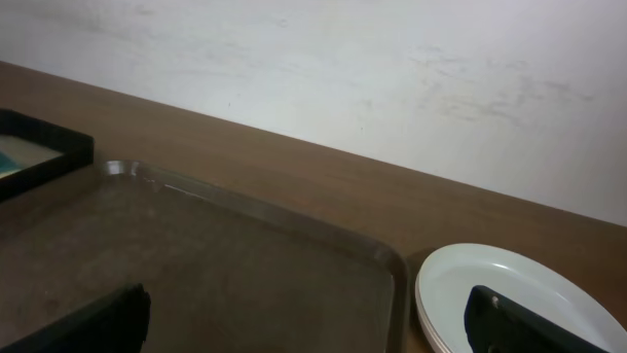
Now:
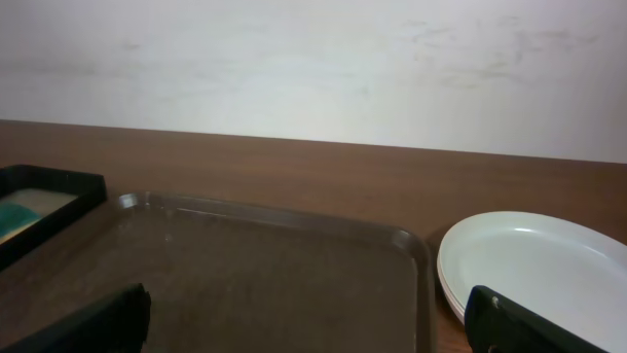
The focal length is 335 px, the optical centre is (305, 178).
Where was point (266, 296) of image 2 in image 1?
[244, 289]
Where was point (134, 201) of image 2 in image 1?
[120, 169]
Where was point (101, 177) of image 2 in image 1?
[91, 138]
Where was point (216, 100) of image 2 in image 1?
[219, 83]
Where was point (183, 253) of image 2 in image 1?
[164, 231]
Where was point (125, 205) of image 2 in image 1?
[111, 171]
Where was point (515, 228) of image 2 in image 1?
[491, 263]
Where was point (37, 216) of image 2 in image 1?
[16, 166]
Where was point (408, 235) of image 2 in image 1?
[391, 251]
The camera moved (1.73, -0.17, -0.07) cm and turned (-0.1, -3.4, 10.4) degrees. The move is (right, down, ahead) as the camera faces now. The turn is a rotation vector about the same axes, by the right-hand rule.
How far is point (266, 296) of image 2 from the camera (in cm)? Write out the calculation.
In image 1: (244, 289)
Lens distortion: small
Without the rotation = (244, 289) rotated by (0.1, 3.4, -10.4) degrees = (285, 295)
Disparity in x = 285 - 266 = 19 px
Pixels from centre = 285 - 305 = -20 px
Depth = (focal length × move right - pixels from centre × move ahead) / disparity = (335 × 1.73 - (-20) × (-0.07)) / 19 = (579.55 - 1.4) / 19 = 578.15 / 19 = 30.4 cm
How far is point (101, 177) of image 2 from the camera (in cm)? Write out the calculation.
In image 1: (91, 138)
Lens distortion: small
Without the rotation = (91, 138) rotated by (0.1, 3.4, -10.4) degrees = (114, 175)
Disparity in x = 114 - 101 = 13 px
Pixels from centre = 114 - 305 = -191 px
Depth = (focal length × move right - pixels from centre × move ahead) / disparity = (335 × 1.73 - (-191) × (-0.07)) / 13 = (579.55 - 13.37) / 13 = 566.18 / 13 = 43.6 cm
